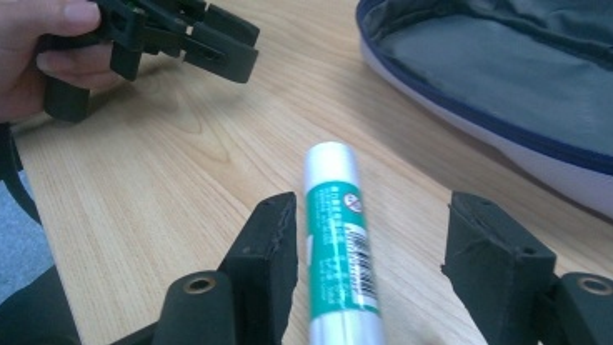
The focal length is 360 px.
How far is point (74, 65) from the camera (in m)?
0.220
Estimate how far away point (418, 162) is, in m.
0.186
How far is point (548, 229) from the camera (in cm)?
15.1
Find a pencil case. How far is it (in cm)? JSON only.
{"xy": [560, 77], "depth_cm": 20.3}
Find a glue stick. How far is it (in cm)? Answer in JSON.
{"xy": [347, 335], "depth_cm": 10.9}
